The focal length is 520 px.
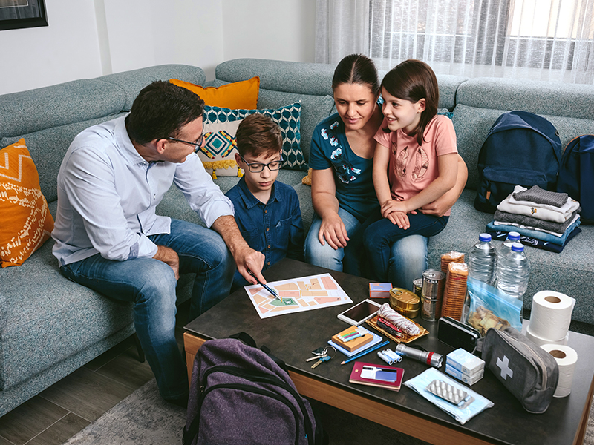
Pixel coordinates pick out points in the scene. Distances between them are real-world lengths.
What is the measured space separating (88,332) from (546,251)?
1612 millimetres

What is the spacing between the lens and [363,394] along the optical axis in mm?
1210

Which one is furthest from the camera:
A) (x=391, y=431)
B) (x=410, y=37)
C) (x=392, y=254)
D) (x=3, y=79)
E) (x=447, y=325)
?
(x=410, y=37)

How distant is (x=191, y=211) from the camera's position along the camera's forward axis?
7.44 ft

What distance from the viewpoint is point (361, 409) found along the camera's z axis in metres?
1.23

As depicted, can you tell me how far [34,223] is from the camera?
1890 millimetres

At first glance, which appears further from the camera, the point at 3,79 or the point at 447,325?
the point at 3,79

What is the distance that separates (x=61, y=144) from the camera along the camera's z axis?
2.22 m

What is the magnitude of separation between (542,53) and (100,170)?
2.45 m

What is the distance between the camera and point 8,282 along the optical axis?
169 centimetres

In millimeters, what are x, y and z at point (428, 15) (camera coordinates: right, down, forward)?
(775, -1228, 3115)

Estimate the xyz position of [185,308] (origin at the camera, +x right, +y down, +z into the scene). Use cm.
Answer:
(-49, 38, 230)

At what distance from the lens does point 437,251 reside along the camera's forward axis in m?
2.00

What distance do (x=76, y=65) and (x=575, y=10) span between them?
2.67 metres

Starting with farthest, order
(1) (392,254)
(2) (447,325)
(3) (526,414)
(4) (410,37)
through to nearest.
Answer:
(4) (410,37) > (1) (392,254) > (2) (447,325) > (3) (526,414)

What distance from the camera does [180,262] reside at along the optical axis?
6.18 ft

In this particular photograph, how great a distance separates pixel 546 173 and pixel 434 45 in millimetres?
1328

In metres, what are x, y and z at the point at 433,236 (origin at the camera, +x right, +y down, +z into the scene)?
(0.53, 0.06, 2.03)

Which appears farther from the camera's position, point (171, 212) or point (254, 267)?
point (171, 212)

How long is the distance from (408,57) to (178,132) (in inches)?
82.9

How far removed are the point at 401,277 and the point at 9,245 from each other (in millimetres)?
1391

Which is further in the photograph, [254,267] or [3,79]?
[3,79]

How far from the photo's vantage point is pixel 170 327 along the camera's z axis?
1.68 meters
